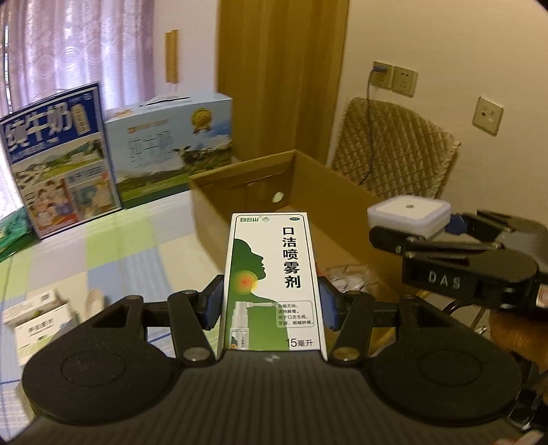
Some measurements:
The spot at pixel (411, 83) and the spot at pixel (430, 331): which of them is farther from the lens?
Answer: The spot at pixel (411, 83).
For the spot at pixel (445, 140) and the spot at pixel (314, 50), whose distance to the camera is larger?
Answer: The spot at pixel (314, 50).
What's the length of the vector from the spot at pixel (340, 314) to the spot at pixel (200, 264)?
Answer: Approximately 33.5 centimeters.
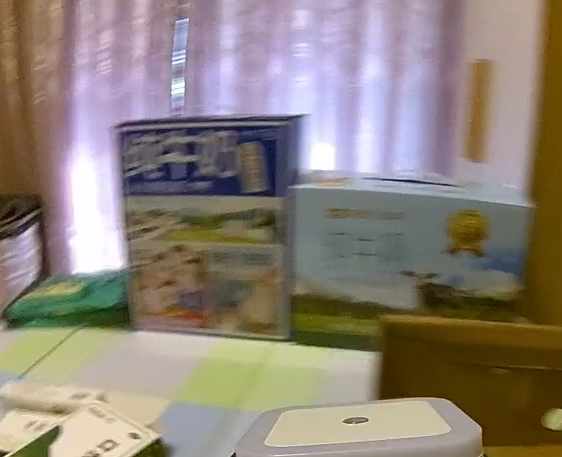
The spot at pixel (240, 236) and the spot at pixel (422, 32): which of them is farther from the lens?
Answer: The spot at pixel (422, 32).
For the spot at pixel (192, 380) and the spot at pixel (485, 173), whose distance to the camera is larger?
Answer: The spot at pixel (485, 173).
What's the length of the vector from the spot at pixel (475, 37) to the spot at pixel (548, 403)?
Answer: Approximately 95.3 centimeters.
